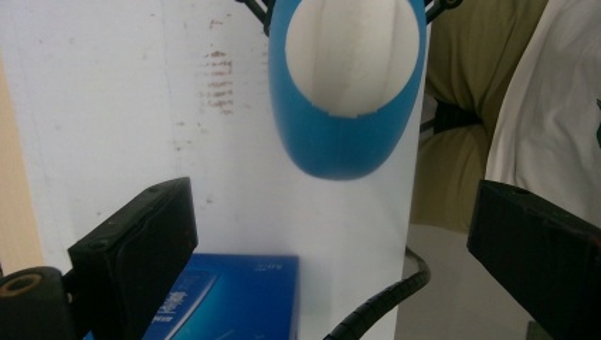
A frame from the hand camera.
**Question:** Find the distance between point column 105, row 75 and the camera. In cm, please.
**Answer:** around 36.6 cm

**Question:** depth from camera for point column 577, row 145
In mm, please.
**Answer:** around 365 mm

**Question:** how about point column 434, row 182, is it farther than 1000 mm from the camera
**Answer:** no

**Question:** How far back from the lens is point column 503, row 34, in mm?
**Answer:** around 413 mm

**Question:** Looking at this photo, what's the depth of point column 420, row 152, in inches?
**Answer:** around 20.6 in

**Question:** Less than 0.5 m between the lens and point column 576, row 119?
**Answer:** yes

